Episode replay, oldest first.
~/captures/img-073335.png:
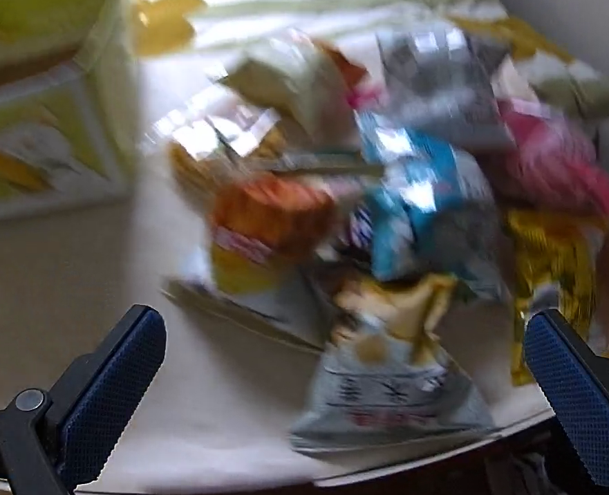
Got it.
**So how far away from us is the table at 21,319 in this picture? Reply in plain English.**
It's roughly 276 millimeters from the lens.

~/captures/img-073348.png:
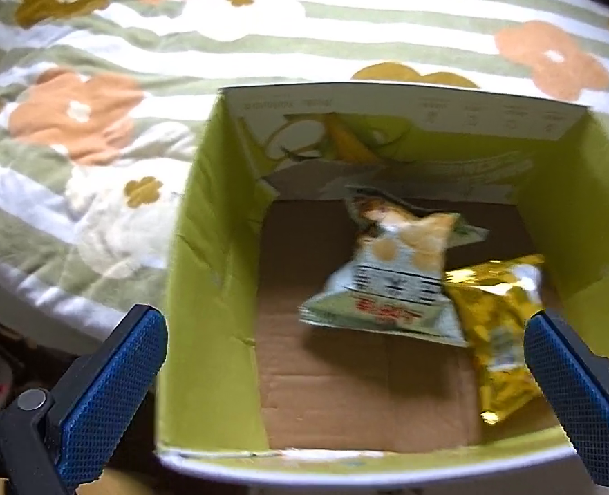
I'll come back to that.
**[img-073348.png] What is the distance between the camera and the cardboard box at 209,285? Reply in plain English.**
Close to 277 millimeters.

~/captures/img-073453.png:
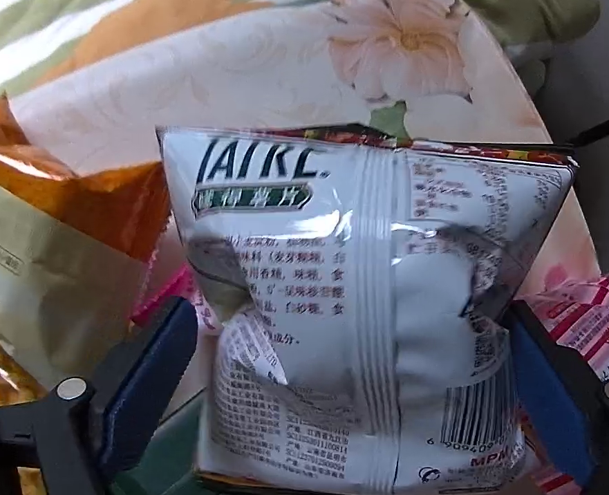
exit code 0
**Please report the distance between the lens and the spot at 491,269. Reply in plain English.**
81 millimeters from the camera.

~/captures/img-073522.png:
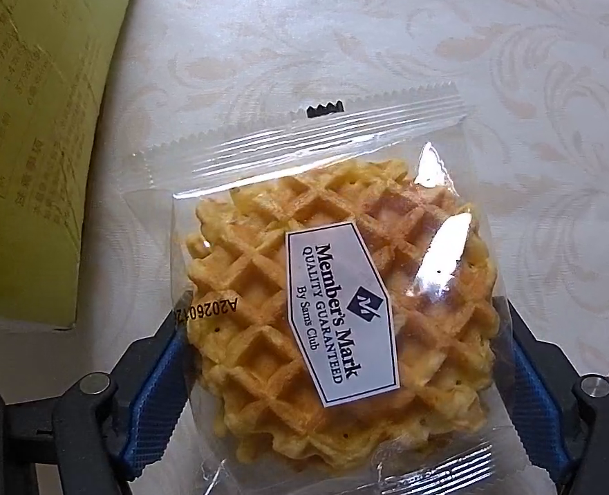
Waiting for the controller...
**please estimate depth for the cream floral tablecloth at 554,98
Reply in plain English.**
That's 152 millimeters.

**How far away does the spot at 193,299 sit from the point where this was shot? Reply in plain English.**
103 millimeters from the camera.

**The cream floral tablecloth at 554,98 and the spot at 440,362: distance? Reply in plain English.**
Looks like 133 millimeters.

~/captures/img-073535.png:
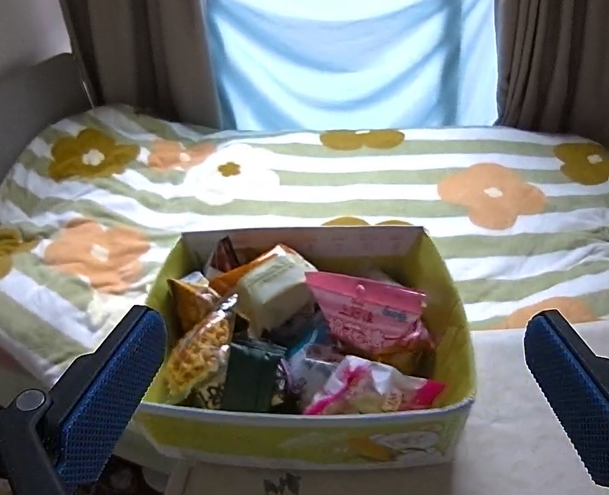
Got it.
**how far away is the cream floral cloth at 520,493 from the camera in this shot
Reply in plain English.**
348 millimeters, roughly.

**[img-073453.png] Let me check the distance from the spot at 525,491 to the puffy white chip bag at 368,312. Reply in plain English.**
I get 182 millimeters.

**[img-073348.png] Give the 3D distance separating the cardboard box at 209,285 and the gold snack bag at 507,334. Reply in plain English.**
Roughly 214 millimeters.

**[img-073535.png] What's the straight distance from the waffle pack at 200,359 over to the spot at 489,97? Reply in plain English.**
Best guess: 1478 millimeters.

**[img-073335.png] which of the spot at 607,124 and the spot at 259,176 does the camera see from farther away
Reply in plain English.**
The spot at 607,124 is further.

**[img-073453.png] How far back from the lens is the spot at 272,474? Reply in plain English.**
That's 108 millimeters.

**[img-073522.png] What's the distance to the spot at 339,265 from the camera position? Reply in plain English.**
It's 97 millimeters away.

